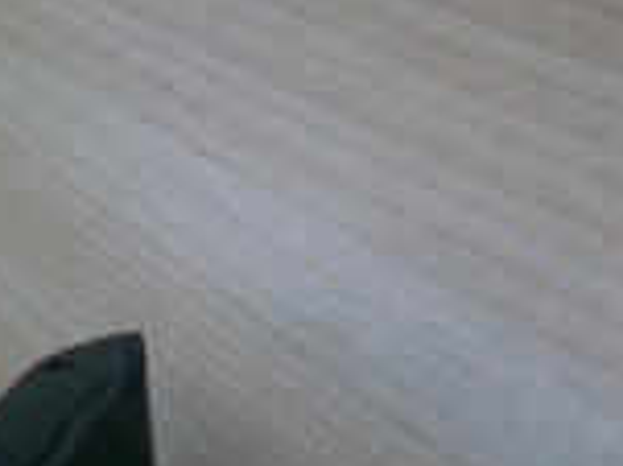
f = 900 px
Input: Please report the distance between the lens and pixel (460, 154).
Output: 13.4 cm
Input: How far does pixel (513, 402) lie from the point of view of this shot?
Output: 11.1 cm
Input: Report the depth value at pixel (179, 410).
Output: 11.3 cm
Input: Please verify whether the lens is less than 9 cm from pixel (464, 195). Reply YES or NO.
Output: NO
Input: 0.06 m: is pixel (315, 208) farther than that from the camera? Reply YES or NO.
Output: YES
